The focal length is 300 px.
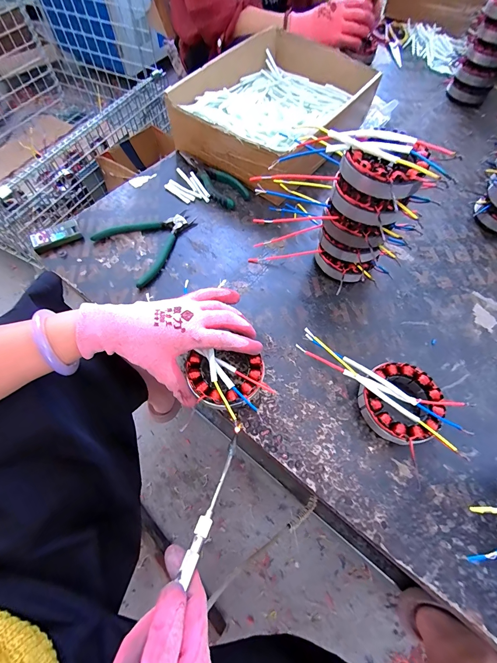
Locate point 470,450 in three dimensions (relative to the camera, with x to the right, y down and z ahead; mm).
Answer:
(246, 131, 327)

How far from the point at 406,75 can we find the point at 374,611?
4.100ft

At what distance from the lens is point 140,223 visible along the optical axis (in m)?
0.454

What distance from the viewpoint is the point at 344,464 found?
1.039 ft

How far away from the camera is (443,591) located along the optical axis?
26.9cm

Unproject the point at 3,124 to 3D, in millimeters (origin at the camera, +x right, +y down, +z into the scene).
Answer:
(-1067, -900, 1286)

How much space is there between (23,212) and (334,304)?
0.932 m

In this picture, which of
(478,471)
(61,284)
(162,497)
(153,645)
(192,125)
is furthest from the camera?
(162,497)

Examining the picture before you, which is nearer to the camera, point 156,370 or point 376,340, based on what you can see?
point 156,370

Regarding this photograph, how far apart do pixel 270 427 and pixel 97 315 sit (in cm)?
21.4

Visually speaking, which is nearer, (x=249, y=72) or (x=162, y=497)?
(x=249, y=72)

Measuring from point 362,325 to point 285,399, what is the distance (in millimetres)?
149

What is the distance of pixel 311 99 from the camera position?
1.862 ft

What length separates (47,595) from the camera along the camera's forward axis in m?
0.300

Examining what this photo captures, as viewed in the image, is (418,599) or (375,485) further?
(418,599)

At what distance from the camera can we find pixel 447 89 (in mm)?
668

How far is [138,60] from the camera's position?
3.531 ft

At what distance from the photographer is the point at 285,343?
38.0 cm

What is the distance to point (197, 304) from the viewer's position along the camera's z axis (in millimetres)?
325

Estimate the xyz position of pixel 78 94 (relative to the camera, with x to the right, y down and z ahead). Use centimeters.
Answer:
(-76.3, -106.0, 132.3)

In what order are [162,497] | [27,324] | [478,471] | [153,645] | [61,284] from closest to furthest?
[153,645]
[27,324]
[478,471]
[61,284]
[162,497]

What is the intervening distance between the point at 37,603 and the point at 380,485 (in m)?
0.363

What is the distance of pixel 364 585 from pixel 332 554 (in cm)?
8.9
